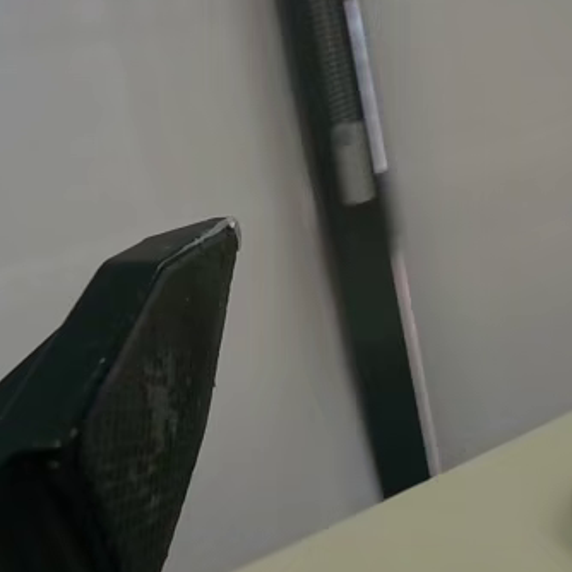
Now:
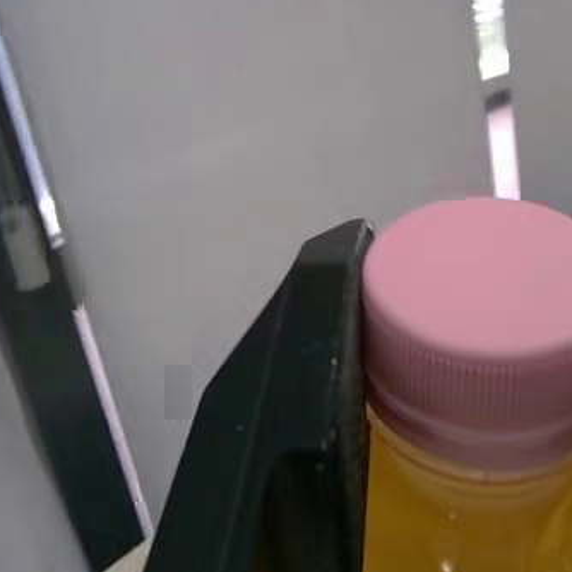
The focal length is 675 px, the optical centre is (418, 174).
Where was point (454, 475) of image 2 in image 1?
out of view
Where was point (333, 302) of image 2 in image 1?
on the gripper
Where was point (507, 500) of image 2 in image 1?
out of view
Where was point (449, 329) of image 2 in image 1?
out of view
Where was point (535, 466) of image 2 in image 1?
out of view
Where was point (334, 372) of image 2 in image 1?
on the gripper
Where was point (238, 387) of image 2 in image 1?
on the gripper
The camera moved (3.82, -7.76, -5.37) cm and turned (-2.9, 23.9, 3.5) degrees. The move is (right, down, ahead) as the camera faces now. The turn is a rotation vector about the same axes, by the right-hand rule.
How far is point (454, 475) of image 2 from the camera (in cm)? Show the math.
Same point in image 1: out of view, so can't triangulate
Estimated depth: about 7.4 cm
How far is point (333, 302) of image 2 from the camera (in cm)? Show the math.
Same point in image 1: it moves with the camera, so can't triangulate
Estimated depth: about 7.2 cm
